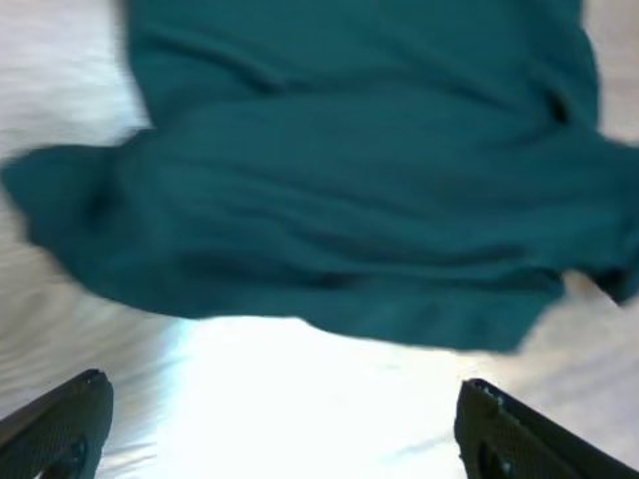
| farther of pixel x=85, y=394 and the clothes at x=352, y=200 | clothes at x=352, y=200 |
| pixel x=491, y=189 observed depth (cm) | 39.3 |
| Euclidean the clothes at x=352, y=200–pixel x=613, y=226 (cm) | 27.4 |
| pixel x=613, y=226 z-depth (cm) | 43.8 |
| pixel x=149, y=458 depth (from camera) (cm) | 30.3 |
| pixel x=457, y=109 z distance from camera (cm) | 38.0 |
